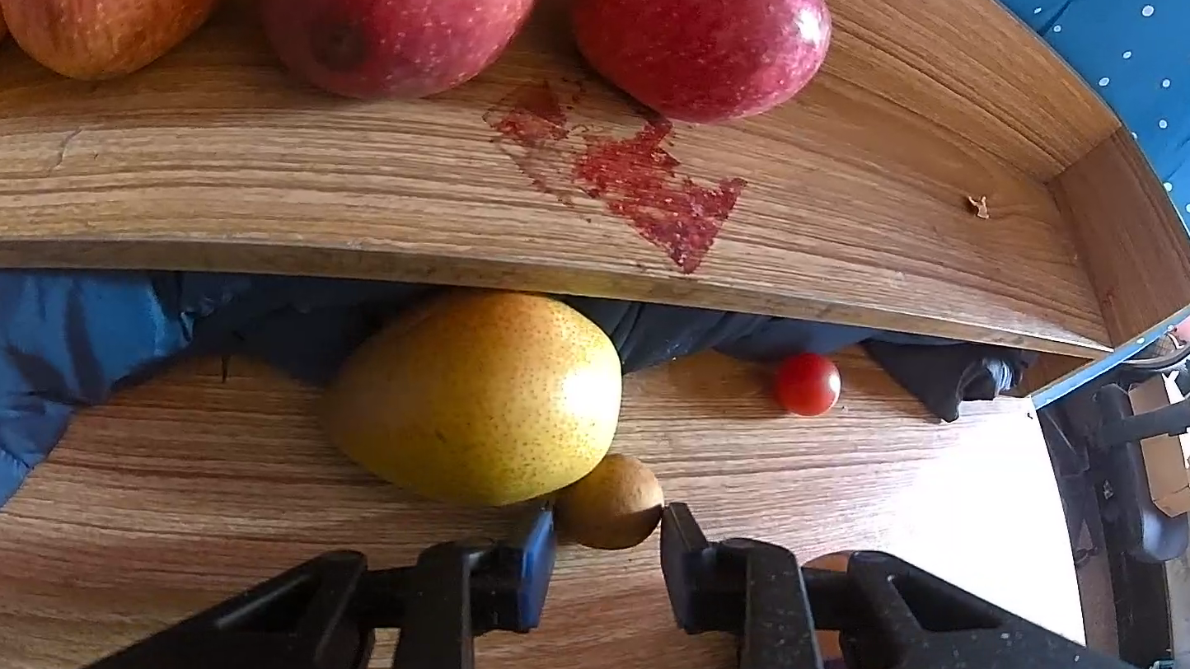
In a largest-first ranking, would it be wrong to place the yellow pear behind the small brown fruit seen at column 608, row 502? Yes.
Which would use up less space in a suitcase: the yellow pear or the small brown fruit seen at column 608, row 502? The small brown fruit.
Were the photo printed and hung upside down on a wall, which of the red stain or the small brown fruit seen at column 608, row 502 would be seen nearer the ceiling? The small brown fruit.
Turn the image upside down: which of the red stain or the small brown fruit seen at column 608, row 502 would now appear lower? The red stain.
